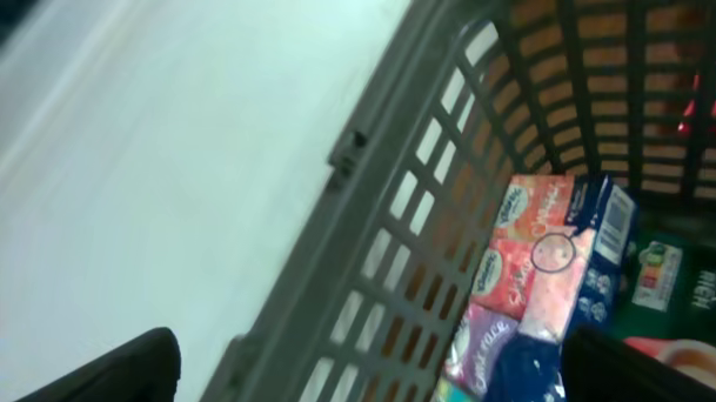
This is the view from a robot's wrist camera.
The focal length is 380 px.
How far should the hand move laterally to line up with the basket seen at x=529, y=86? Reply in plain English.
The side offset from the fingertips to the basket works out to 108 millimetres to the right.
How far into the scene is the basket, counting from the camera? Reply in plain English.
The distance from the camera to the basket is 267 millimetres.
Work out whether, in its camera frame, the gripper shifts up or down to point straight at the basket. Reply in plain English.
To point straight at the basket, the robot's hand shifts in its camera picture up.
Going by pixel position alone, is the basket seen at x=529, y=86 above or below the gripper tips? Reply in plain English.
The basket seen at x=529, y=86 appears above the gripper tips in the image.
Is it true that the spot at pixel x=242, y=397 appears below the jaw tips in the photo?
Yes.
